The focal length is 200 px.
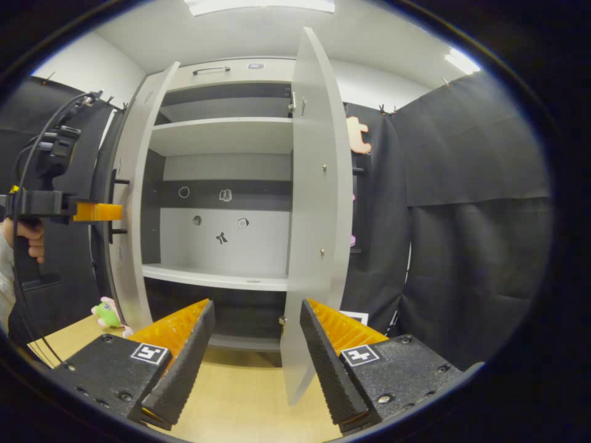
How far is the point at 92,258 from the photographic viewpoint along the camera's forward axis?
70.2 centimetres

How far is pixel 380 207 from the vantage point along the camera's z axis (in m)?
1.018

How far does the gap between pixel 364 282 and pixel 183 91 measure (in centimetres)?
126.0

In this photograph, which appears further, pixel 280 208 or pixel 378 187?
pixel 378 187

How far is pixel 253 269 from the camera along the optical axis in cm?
69.7

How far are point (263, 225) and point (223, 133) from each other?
0.378 m

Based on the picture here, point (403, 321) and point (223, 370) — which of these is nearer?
point (223, 370)

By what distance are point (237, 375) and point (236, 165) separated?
0.875 metres

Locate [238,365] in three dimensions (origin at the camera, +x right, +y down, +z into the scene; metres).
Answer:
(-0.167, 0.576, 0.498)

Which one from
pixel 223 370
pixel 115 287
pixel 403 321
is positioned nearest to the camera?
pixel 115 287

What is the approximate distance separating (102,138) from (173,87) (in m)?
0.903

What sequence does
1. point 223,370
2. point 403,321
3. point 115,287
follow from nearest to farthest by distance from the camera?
1. point 115,287
2. point 223,370
3. point 403,321

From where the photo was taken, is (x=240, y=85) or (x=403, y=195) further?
(x=403, y=195)

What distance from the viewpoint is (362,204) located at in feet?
3.310

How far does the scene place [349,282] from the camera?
1029 mm

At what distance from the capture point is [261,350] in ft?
1.480

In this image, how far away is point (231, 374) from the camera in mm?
462

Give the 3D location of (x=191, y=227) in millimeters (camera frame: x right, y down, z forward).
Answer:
(-388, 24, 666)

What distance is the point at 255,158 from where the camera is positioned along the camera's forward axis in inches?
26.96

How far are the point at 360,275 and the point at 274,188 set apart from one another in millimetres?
726

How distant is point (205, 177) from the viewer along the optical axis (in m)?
0.666

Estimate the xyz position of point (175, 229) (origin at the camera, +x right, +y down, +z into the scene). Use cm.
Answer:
(-45.5, 3.2, 65.7)

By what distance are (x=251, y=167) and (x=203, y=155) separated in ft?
0.653
